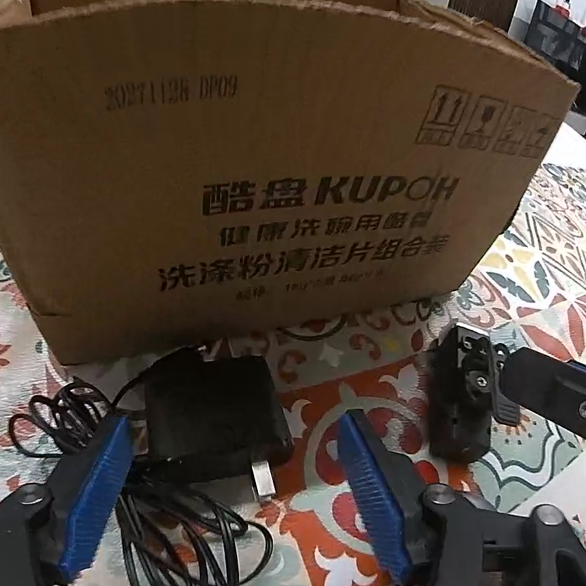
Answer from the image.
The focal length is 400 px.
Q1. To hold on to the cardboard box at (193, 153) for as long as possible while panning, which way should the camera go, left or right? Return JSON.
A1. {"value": "left"}

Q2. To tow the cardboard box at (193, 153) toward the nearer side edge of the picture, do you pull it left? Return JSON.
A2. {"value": "yes"}

